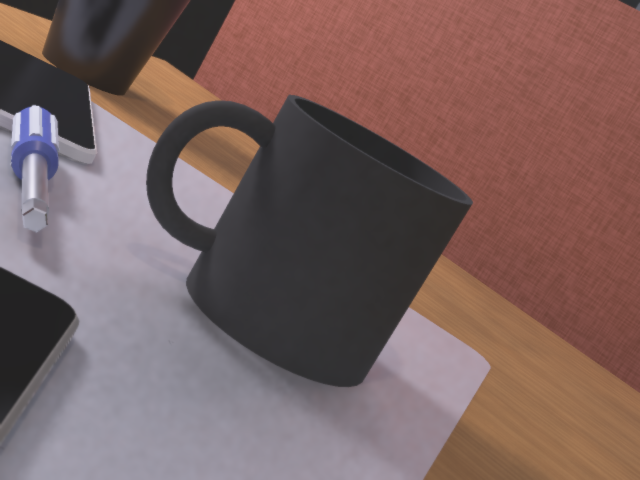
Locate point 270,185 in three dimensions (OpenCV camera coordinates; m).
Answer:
(-0.018, -0.020, 0.372)

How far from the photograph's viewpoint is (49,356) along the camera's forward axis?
26.9 cm

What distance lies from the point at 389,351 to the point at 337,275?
0.11 meters

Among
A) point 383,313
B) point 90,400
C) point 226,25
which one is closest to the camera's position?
point 90,400

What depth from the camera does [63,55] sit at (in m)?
0.64

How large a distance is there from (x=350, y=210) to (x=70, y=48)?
0.34 meters

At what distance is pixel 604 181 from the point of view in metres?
0.77

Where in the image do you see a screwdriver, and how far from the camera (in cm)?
[34,162], 39.2 cm

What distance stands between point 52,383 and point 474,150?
59.2 cm

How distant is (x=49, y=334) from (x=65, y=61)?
1.289ft

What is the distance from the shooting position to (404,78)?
2.807 ft

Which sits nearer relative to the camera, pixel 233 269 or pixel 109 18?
pixel 233 269

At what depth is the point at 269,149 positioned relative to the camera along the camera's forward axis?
380 millimetres

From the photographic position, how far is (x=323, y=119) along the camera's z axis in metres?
0.42

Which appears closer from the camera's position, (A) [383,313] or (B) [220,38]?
(A) [383,313]

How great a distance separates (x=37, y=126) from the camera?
1.373 ft

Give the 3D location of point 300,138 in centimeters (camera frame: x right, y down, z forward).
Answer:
(-0.7, -3.7, 36.7)

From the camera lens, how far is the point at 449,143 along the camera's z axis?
83.1 cm
